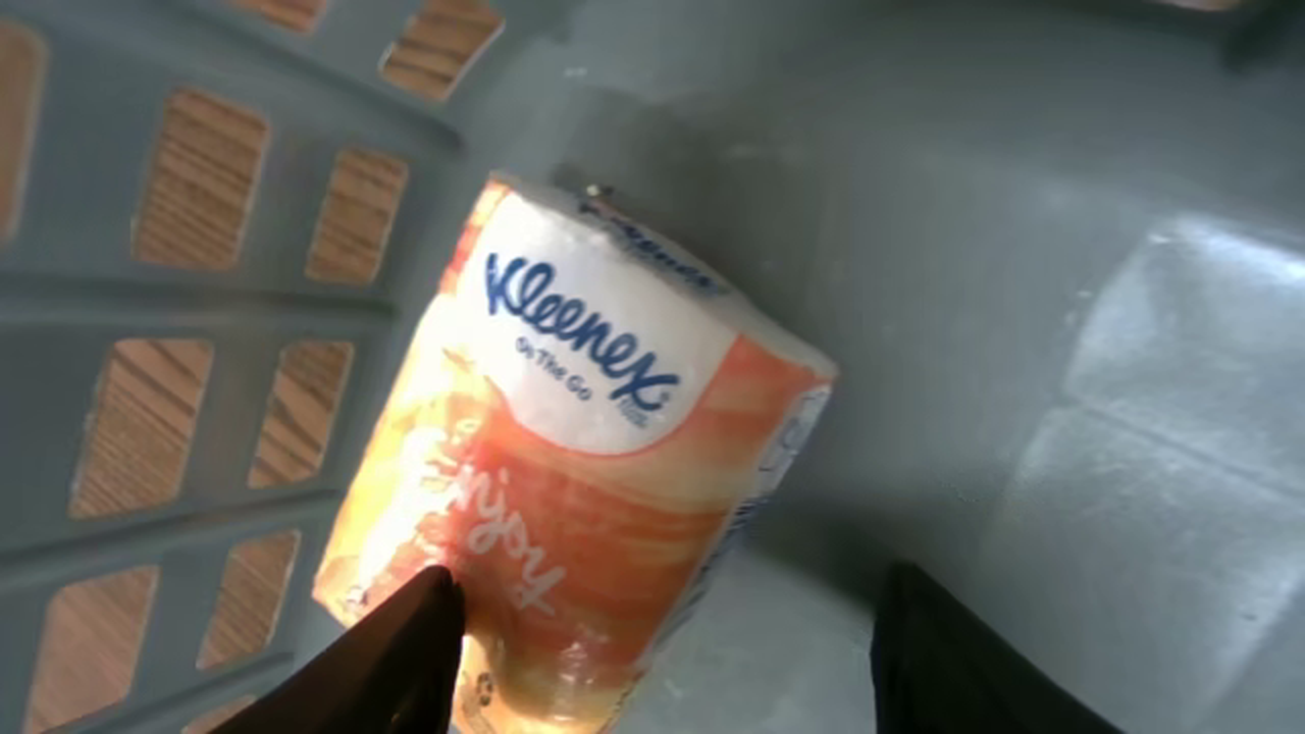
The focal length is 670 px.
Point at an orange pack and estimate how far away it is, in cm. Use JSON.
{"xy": [604, 406], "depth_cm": 8.3}
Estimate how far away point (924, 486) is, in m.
0.097
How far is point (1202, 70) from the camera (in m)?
0.080
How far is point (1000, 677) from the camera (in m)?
0.074
